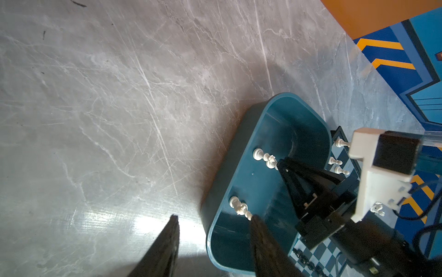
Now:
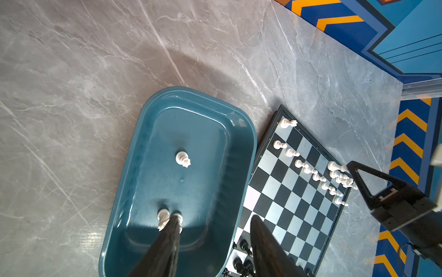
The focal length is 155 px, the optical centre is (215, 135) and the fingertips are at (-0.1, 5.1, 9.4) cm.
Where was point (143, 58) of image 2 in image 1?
[248, 61]
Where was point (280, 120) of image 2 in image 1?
[336, 140]
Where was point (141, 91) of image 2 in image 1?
[240, 88]
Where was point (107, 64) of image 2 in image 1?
[223, 59]
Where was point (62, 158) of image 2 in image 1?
[173, 132]
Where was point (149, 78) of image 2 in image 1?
[248, 78]
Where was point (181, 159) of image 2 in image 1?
[261, 154]
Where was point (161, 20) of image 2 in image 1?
[267, 32]
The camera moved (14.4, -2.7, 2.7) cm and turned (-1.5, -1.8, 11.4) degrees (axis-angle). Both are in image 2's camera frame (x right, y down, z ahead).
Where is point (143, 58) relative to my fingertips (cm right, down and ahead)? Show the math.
Same point in image 1: (248, 61)
Lens distortion: small
Without the rotation = (248, 61) rotated by (1.5, 1.8, -11.4) degrees = (238, 50)
Parallax in x = 238 - 143 = 95 px
Pixels from centre = 238 - 215 = 23 px
Depth = (focal length * move right - pixels from centre * move ahead) / parallax = (155 * 14.4 - 23 * 2.7) / 95 = (2232 - 62.1) / 95 = 2169.9 / 95 = 22.8 cm
Right of the camera ~ -10.6 cm
Down from the camera ~ -10.5 cm
Offset = (right, down, depth) - fingertips = (-10.6, -10.5, 22.8) - (-0.1, 5.1, 9.4) = (-10.5, -15.6, 13.4) cm
Between the fingers? no
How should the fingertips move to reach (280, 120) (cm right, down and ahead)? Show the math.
Same point in image 1: (336, 140)
Lens distortion: small
Without the rotation = (336, 140) rotated by (1.5, 1.8, -11.4) degrees = (342, 111)
Parallax in x = 342 - 280 = 62 px
Pixels from centre = 342 - 215 = 127 px
Depth = (focal length * move right - pixels from centre * move ahead) / parallax = (155 * 14.4 - 127 * 2.7) / 62 = (2232 - 342.9) / 62 = 1889.1 / 62 = 30.5 cm
Right of the camera ~ 12.7 cm
Down from the camera ~ -2.7 cm
Offset = (right, down, depth) - fingertips = (12.7, -2.7, 30.5) - (-0.1, 5.1, 9.4) = (12.8, -7.8, 21.1) cm
Between the fingers? no
